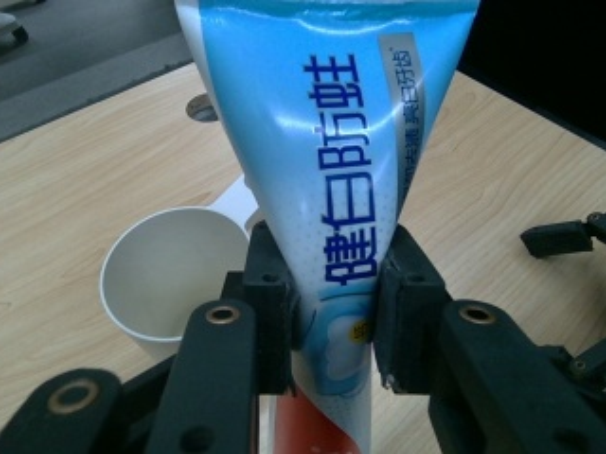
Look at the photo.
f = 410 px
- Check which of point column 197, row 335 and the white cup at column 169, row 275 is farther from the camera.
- The white cup at column 169, row 275
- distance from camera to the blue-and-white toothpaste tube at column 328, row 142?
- 7.9 centimetres
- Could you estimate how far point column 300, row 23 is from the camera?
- 7.8 centimetres
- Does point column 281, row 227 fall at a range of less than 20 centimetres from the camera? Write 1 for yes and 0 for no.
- 1
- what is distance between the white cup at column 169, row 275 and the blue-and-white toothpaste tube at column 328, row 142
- 18.5 centimetres
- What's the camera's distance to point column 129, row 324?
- 20.5 centimetres
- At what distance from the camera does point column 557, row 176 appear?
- 37.1 centimetres
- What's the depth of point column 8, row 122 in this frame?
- 136.6 centimetres
